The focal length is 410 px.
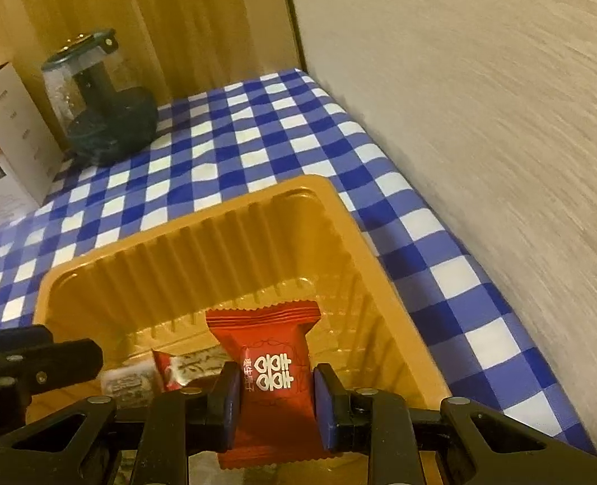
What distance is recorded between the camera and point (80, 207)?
17.65 inches

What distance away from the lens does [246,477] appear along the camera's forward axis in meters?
0.174

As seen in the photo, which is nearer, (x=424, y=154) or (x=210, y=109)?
(x=424, y=154)

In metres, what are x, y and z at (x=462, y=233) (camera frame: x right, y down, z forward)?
(0.126, -0.008, 0.304)

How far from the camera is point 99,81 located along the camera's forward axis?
0.428 meters

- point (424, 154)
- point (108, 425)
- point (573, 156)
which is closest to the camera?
point (108, 425)

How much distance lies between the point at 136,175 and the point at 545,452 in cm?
49.0

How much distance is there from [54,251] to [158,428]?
40.4cm

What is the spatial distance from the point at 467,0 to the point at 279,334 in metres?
0.203

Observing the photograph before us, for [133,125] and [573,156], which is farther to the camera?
[133,125]

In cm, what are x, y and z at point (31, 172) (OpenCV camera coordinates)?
(-35.0, -9.9, 47.0)

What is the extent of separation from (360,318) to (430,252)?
0.333 ft

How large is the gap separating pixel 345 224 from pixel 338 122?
248 millimetres

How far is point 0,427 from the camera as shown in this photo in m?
0.095

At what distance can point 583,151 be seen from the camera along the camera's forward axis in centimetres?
15.5

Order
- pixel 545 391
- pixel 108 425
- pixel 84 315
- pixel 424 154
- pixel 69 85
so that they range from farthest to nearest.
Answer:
pixel 69 85
pixel 424 154
pixel 84 315
pixel 545 391
pixel 108 425

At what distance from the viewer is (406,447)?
0.225 feet

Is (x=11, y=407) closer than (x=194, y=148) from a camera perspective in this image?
Yes

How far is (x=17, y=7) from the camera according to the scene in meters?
0.417

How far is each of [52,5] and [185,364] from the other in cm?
53.0

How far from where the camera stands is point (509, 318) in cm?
24.3

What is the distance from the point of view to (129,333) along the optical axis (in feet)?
0.969

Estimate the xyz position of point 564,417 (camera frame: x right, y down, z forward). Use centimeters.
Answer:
(15.4, 9.6, 18.9)
